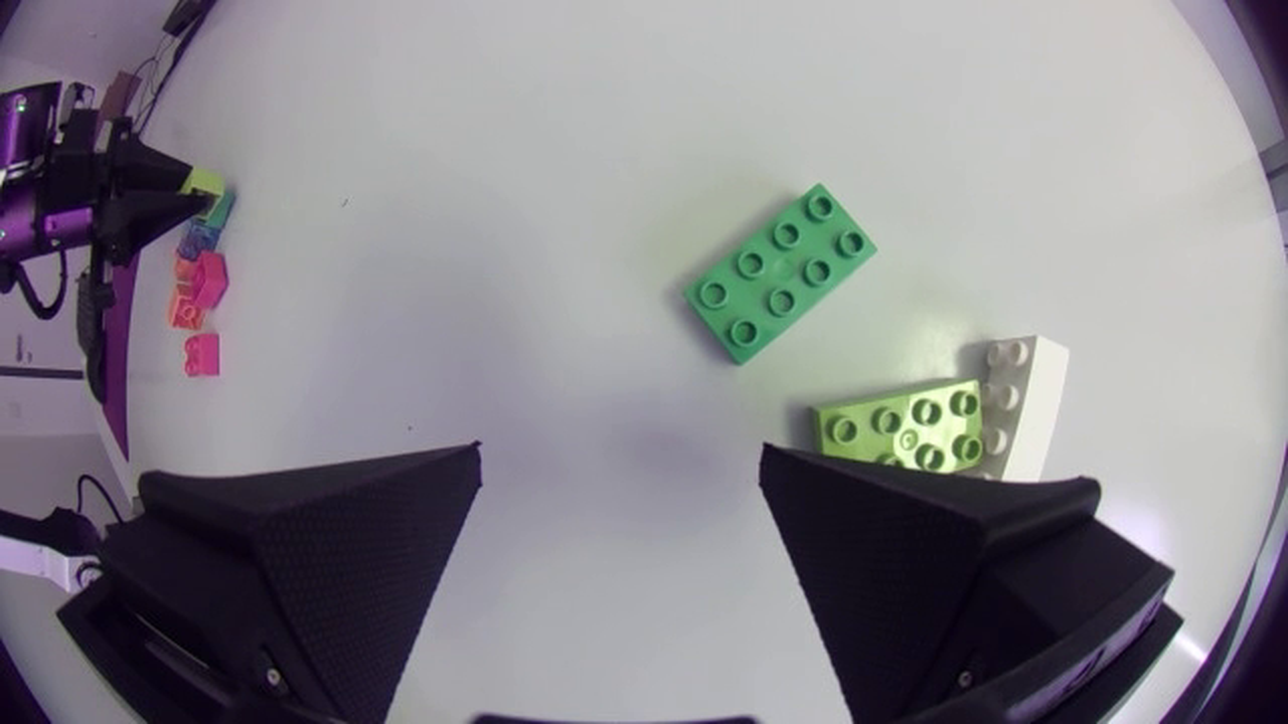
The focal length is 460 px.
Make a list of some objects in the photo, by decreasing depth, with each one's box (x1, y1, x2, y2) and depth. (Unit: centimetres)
lime green toy brick: [684, 185, 875, 364]; 14.2 cm
green toy brick: [815, 380, 982, 473]; 12.6 cm

